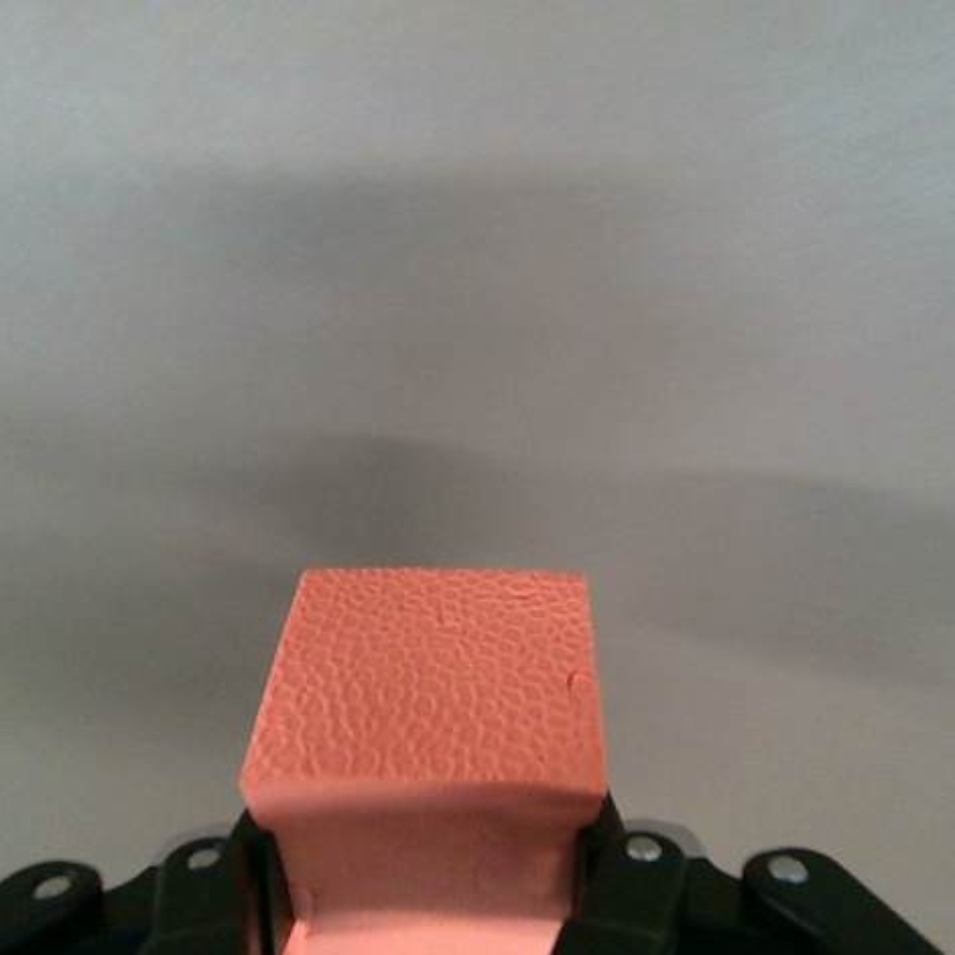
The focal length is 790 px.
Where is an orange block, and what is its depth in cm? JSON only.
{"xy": [425, 771], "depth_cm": 12.9}
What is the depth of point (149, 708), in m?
0.383
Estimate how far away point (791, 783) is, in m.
0.318
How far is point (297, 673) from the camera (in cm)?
14.7
